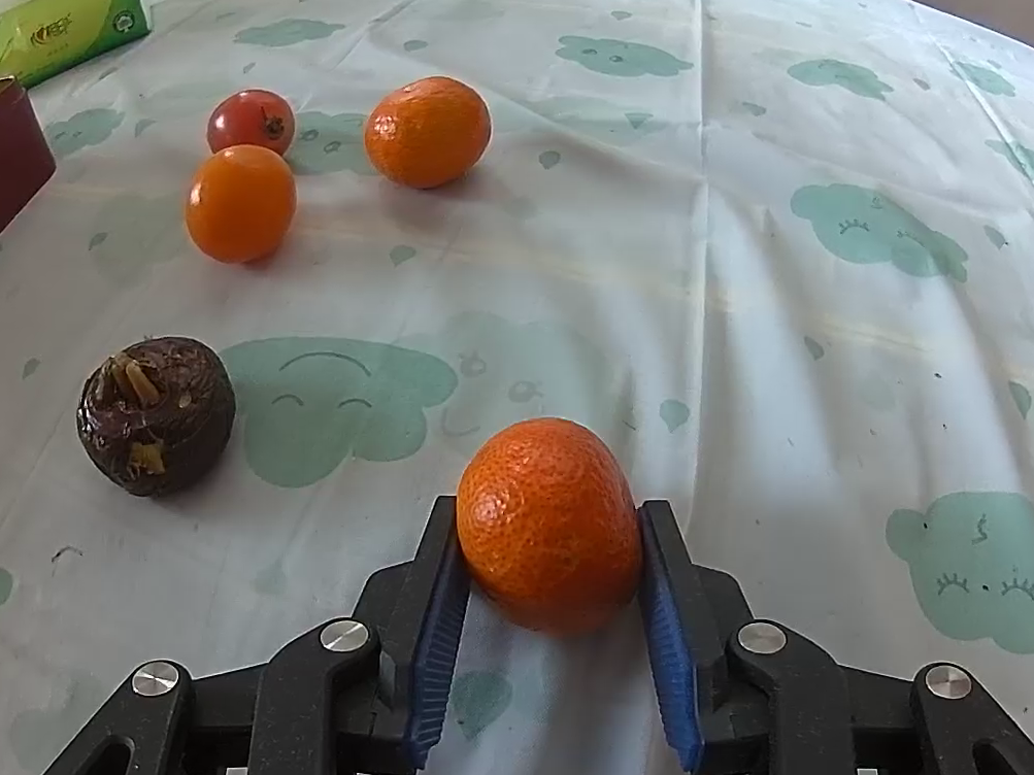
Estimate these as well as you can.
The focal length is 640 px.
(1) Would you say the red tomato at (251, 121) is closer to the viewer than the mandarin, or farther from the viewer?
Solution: Farther.
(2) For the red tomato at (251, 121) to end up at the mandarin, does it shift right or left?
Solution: Right.
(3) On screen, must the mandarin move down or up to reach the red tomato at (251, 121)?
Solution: Up.
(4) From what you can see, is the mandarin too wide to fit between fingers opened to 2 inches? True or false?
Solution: False.
